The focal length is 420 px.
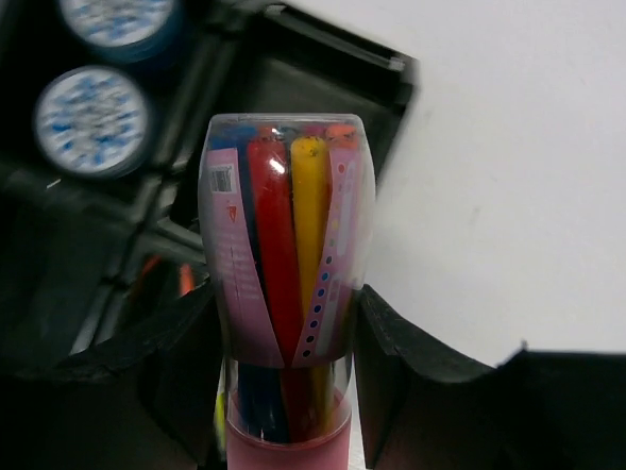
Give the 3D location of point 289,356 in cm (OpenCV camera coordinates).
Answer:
(-0.7, 3.4, 11.5)

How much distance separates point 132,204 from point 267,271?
6.49 inches

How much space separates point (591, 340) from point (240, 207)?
1.180 feet

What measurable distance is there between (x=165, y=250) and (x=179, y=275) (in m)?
0.07

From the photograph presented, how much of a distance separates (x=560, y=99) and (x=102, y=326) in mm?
377

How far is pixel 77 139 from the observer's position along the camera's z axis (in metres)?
0.24

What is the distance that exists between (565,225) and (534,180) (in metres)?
0.05

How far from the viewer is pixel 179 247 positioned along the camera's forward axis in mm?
243

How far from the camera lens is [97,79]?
0.24 m

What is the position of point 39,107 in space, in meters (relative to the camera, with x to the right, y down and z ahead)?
(-0.161, -0.075, 0.242)

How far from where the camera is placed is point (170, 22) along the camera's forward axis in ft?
0.83

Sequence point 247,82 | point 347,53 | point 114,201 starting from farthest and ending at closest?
point 247,82, point 347,53, point 114,201

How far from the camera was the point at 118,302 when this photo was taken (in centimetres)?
24.1

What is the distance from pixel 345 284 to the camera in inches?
4.54

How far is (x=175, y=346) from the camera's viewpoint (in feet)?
0.28

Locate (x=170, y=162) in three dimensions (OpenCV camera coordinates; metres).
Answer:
(-0.083, -0.042, 0.243)

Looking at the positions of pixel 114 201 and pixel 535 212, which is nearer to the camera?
pixel 114 201

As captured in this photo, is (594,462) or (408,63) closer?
(594,462)

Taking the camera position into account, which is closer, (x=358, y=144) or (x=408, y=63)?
(x=358, y=144)

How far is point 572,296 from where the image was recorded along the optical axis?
1.127 feet

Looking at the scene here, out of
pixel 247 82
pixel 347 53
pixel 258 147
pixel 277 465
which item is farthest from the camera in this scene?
pixel 247 82

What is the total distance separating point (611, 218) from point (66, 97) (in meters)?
0.41

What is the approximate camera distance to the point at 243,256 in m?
0.11
